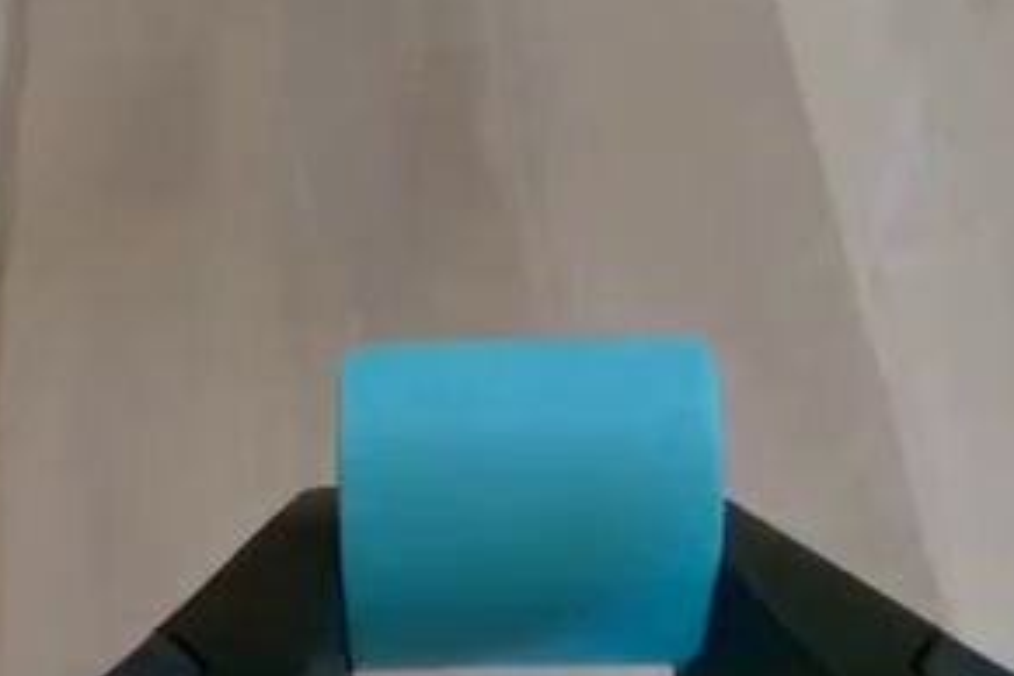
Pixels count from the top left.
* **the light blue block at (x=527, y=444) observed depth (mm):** 87
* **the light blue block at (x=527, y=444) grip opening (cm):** 3
